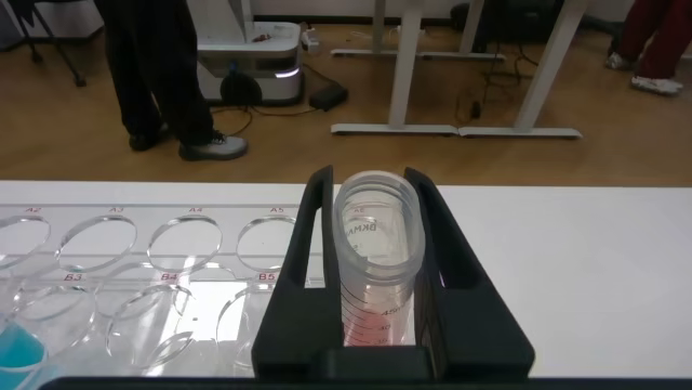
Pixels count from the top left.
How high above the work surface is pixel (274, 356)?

Around 10.6 cm.

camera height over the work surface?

Around 17.9 cm.

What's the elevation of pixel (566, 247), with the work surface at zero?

Around 0.0 cm.

